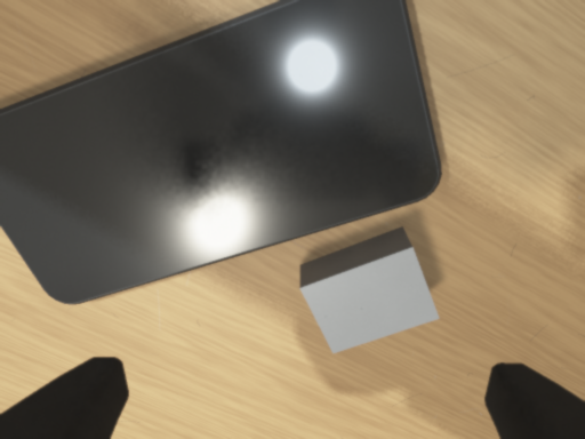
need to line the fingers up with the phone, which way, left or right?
left

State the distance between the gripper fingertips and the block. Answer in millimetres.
58 mm

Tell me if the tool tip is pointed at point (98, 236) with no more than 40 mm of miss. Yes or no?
no

